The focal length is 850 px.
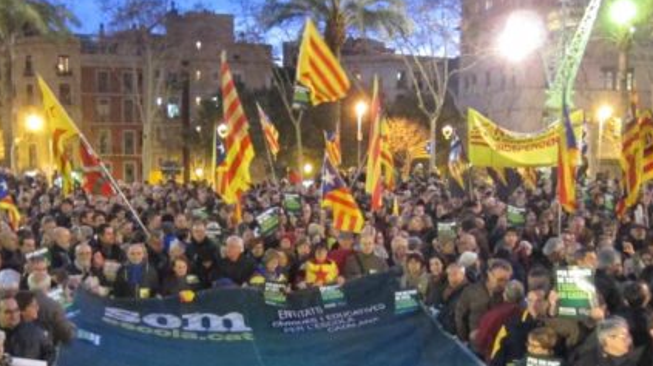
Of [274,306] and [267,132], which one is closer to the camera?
[274,306]

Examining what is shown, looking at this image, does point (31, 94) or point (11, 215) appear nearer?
point (11, 215)

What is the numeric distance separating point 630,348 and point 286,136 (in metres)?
45.8

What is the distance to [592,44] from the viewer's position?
50.7m

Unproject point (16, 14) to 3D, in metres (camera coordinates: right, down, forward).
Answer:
(-11.60, -6.29, 31.50)

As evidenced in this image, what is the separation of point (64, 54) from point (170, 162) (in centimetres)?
1155

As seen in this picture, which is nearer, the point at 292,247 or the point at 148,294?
the point at 148,294

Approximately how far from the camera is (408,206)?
18632 millimetres

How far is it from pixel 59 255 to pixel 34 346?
4.72 m

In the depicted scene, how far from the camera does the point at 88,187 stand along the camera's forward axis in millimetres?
16670

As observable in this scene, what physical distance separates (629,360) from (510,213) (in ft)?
29.0

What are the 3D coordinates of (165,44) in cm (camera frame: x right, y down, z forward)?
(-1009, -872, 5317)

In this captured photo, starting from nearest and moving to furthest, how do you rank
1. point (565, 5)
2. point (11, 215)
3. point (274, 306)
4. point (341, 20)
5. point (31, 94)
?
point (274, 306)
point (11, 215)
point (565, 5)
point (341, 20)
point (31, 94)

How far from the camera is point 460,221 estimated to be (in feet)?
50.3

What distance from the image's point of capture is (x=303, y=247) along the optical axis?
11963 mm

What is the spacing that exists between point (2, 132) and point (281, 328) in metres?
61.0

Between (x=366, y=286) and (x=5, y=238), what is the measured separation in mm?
5396

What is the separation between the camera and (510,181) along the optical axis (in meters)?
24.1

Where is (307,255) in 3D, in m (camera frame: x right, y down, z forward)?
(-0.26, 1.01, 11.80)

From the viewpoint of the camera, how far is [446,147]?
53.1 metres

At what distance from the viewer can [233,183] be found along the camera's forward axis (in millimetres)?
13433

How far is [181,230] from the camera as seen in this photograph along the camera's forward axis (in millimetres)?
14498

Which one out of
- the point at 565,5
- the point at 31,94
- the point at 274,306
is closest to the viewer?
the point at 274,306
